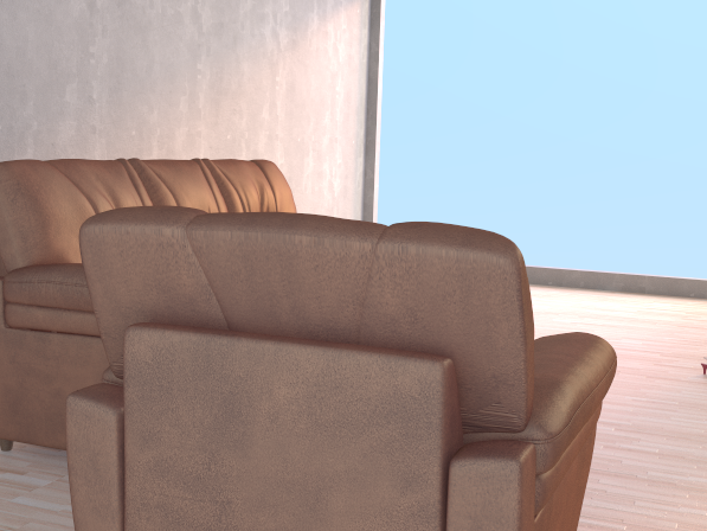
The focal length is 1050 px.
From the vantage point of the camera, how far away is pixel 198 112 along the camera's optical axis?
6.16 m

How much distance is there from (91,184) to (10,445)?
92cm

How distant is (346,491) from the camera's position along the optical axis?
1.81 m

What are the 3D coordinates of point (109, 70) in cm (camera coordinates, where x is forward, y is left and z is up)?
(531, 125, 100)

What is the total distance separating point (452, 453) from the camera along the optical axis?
1.79 m

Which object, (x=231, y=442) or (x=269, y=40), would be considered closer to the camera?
(x=231, y=442)

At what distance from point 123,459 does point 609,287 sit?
6.56 m

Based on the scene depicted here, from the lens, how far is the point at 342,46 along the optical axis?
26.6 ft

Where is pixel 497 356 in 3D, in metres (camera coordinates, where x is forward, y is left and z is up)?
(1.75, -0.24, -0.15)

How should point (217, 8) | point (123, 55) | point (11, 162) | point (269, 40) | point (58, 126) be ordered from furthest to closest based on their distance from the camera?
point (269, 40), point (217, 8), point (123, 55), point (58, 126), point (11, 162)

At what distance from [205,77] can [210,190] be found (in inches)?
80.1

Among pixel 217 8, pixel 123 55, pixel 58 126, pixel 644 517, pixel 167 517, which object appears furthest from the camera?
pixel 217 8

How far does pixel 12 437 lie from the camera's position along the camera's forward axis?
135 inches

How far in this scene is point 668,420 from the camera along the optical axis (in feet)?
13.9

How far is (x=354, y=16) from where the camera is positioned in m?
8.29

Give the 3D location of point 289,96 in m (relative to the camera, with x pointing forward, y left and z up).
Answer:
(7.30, 0.45, 1.18)

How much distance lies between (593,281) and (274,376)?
6.61 metres

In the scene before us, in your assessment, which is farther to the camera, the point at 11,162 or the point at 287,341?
the point at 11,162

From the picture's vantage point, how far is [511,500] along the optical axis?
171cm

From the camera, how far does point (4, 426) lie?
3.42 m

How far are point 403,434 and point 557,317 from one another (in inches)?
202

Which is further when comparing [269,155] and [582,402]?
[269,155]

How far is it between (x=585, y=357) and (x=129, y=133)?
3.79 meters
